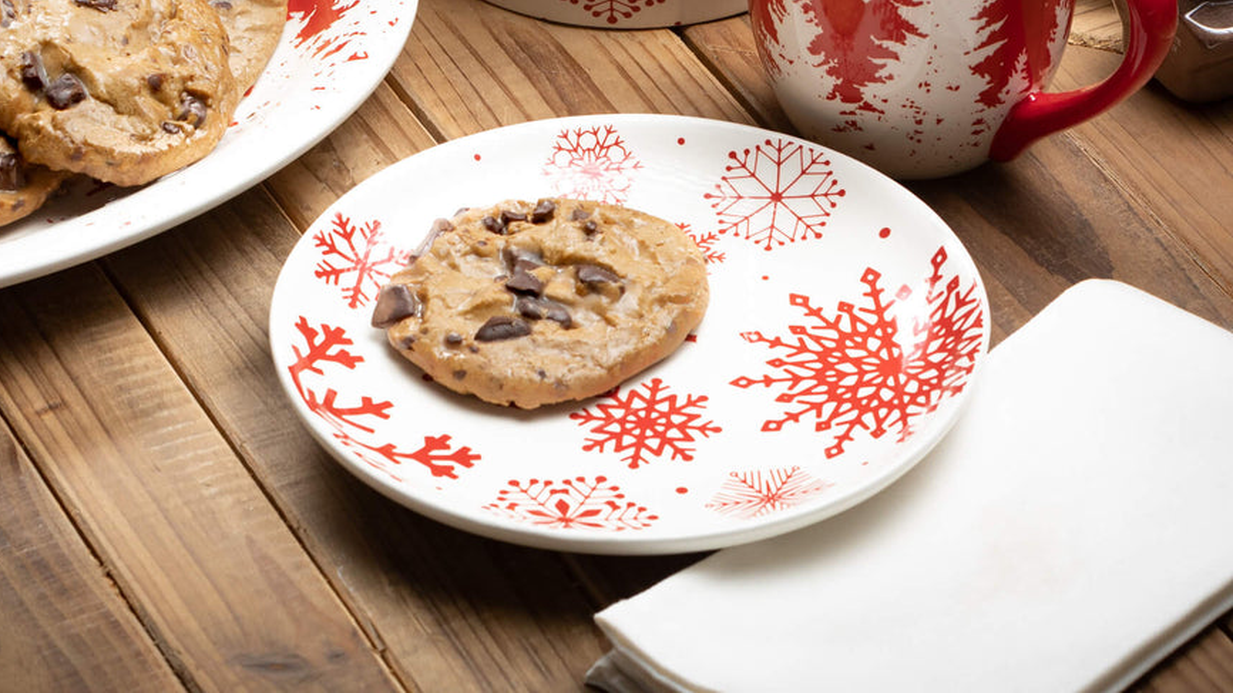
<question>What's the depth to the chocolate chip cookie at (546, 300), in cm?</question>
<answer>66.3 centimetres</answer>
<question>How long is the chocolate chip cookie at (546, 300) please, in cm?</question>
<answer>8.1 centimetres</answer>
